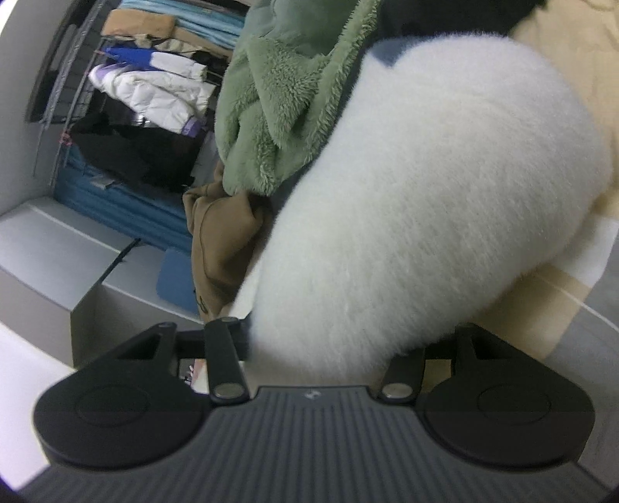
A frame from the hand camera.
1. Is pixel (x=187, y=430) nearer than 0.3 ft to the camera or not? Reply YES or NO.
YES
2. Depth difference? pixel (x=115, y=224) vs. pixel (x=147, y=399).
about 6.5 ft
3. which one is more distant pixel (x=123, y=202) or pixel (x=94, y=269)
pixel (x=123, y=202)
